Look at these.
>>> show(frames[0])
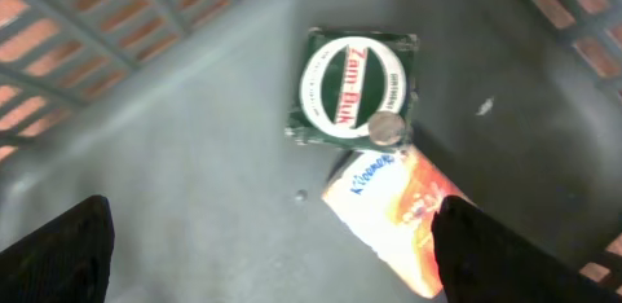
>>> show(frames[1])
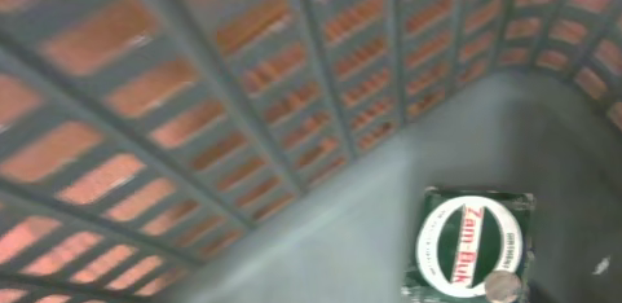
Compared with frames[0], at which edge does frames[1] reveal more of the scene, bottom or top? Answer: top
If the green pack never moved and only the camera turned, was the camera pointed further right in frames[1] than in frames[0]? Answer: no
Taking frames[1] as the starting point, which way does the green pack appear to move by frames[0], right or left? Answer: left
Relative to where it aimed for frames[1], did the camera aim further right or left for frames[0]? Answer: right
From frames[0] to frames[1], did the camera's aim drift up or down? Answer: up
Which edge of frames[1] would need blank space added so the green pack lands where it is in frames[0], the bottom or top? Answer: bottom
